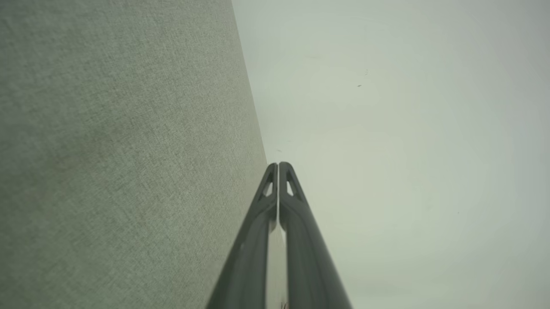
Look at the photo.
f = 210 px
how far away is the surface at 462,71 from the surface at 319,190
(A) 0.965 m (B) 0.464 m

B

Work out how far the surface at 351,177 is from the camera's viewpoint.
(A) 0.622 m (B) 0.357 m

A

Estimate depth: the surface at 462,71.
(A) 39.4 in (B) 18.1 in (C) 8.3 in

B

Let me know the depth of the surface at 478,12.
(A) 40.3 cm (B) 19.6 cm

A

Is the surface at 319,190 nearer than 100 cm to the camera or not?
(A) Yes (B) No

A

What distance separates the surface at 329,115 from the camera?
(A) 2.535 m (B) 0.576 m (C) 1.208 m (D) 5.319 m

B

